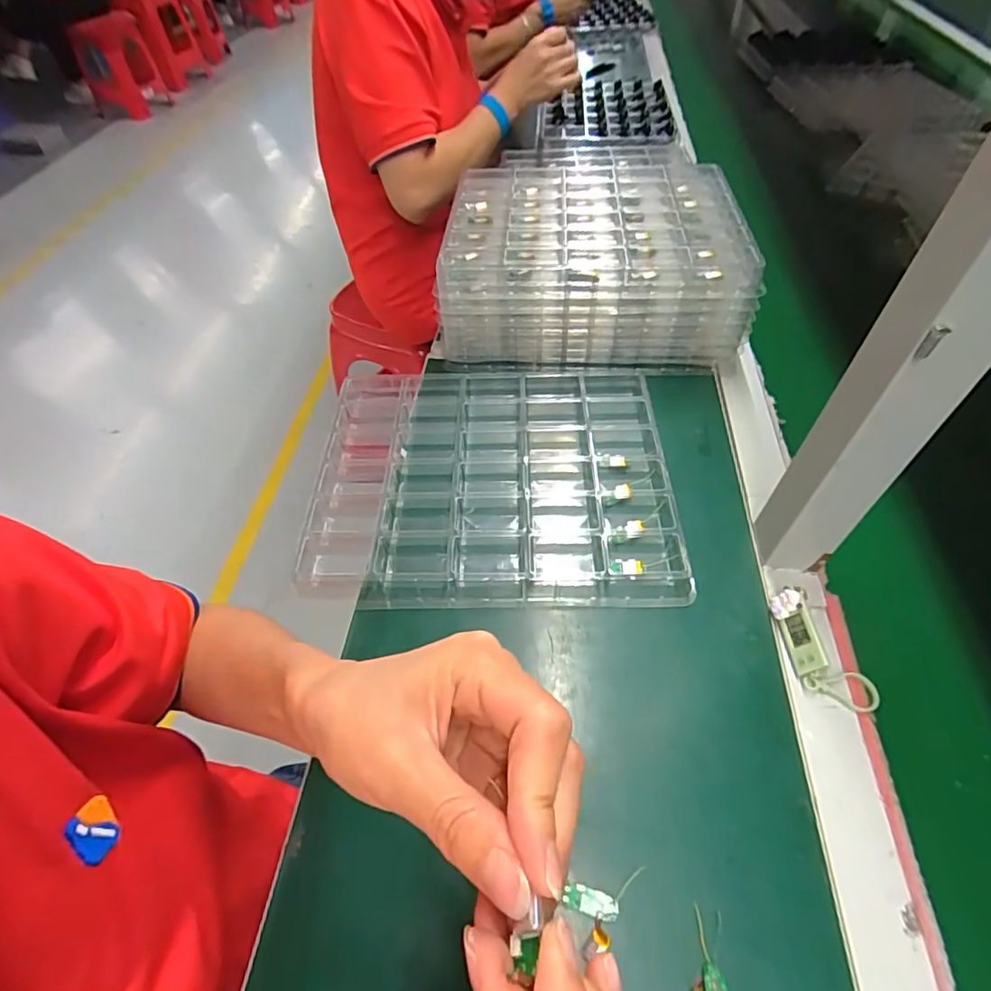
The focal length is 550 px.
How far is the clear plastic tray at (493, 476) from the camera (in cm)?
48.3
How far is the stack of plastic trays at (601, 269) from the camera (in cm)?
60.8
